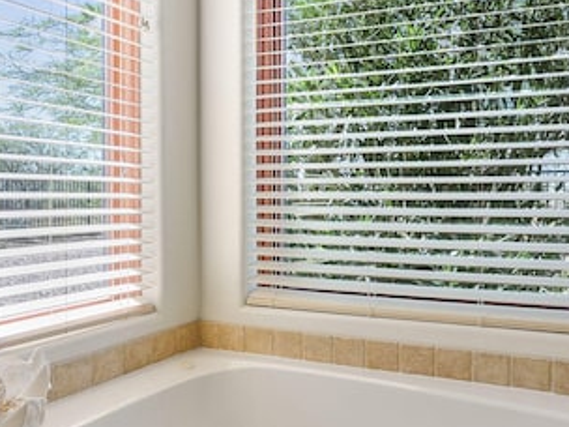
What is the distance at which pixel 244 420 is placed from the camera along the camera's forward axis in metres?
1.85

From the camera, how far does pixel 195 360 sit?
6.40 feet

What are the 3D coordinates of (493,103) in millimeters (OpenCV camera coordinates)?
(593, -313, 1579)

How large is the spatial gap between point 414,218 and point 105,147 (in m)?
0.92

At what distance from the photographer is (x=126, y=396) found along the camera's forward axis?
5.45ft

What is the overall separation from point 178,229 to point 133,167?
241 millimetres

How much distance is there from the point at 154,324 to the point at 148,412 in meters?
0.33

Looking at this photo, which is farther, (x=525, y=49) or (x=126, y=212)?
(x=126, y=212)

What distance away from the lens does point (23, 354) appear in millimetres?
1541

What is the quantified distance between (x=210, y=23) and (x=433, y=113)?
0.86 m

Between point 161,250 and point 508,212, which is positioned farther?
point 161,250

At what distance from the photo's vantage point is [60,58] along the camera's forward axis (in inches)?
67.2

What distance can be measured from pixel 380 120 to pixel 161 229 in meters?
0.77

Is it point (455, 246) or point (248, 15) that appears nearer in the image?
point (455, 246)

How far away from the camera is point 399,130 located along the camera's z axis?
68.4 inches

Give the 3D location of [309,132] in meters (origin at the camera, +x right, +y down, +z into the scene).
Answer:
(0.09, -0.27, 1.93)

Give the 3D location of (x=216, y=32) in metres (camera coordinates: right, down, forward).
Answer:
(-0.22, -0.61, 2.06)

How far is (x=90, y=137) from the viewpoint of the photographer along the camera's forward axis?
1.79m

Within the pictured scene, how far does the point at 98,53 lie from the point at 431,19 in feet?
3.19

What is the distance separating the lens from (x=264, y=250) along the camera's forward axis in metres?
2.01

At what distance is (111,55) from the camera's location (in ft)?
6.11
